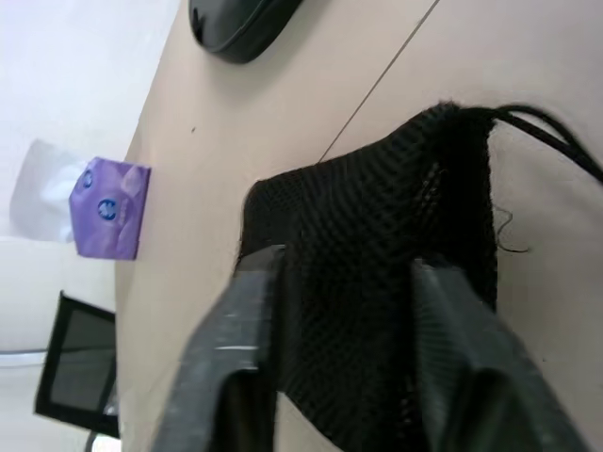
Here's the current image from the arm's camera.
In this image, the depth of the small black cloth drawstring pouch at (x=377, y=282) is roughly 8 cm.
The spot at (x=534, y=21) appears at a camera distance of 12 cm.
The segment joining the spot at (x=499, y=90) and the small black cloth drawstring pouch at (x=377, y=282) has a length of 8 cm.
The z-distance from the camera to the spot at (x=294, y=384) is 11 cm.
